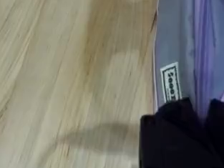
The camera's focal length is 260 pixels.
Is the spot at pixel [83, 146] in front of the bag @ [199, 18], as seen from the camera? no
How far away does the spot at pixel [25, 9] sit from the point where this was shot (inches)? 13.0 in
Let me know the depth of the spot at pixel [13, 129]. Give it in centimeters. 29.1 cm
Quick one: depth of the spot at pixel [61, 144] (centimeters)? 27.9 cm
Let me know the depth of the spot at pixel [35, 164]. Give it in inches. 10.9 in
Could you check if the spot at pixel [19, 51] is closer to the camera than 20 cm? no
